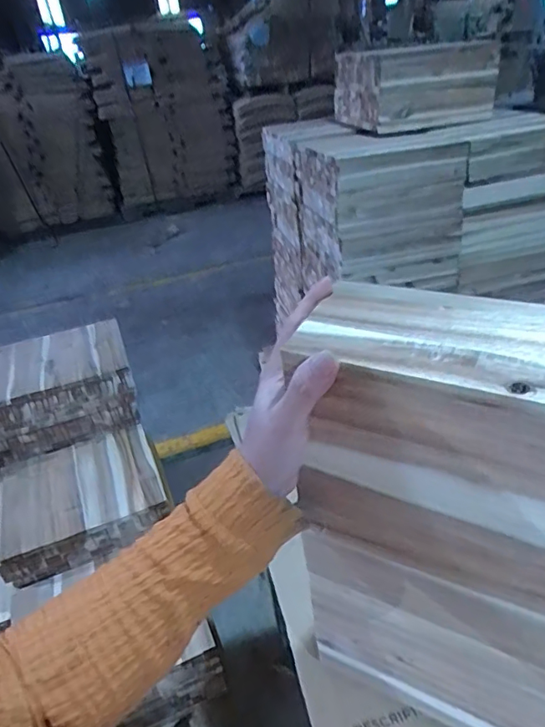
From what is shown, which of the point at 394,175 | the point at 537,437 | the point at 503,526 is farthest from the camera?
the point at 394,175

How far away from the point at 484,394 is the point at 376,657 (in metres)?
0.334

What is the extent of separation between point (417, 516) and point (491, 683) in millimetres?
186

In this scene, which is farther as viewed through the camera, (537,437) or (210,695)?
(210,695)

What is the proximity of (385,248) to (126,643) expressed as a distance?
4.202ft

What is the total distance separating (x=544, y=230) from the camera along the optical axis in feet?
4.930

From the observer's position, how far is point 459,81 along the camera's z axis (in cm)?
149.3

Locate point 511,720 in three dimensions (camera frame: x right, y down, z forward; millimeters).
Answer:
(199, 298, 435)

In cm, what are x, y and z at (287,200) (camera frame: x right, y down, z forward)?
(5.4, -57.5, 183.6)

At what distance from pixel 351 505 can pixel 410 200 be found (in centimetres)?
118.6

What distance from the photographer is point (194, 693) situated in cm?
113.4

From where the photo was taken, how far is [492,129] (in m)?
1.566

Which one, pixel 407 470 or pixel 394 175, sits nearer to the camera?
pixel 407 470

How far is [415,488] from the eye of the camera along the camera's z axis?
13.18 inches

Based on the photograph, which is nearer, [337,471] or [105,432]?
[337,471]

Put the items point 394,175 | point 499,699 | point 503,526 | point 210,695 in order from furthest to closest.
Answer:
point 394,175, point 210,695, point 499,699, point 503,526

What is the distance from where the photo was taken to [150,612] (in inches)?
13.24

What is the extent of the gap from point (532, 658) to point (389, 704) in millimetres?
207

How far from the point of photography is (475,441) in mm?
290

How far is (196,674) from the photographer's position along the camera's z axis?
1.100 m

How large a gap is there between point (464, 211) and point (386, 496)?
1.278 meters

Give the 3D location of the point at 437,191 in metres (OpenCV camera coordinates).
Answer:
(0.439, -0.457, 1.389)

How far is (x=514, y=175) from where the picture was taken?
138.8cm
